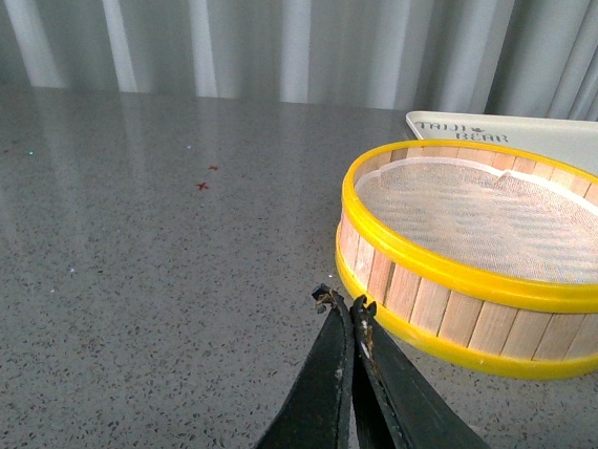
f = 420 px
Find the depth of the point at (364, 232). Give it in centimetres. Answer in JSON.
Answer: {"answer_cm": 26.3}
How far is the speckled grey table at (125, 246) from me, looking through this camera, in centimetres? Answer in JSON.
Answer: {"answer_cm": 33.7}
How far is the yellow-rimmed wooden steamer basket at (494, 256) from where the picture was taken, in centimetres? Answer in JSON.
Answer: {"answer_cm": 29.6}
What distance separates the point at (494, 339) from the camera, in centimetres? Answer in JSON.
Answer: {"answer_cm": 23.0}
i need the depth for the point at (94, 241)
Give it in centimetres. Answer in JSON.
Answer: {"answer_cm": 34.0}
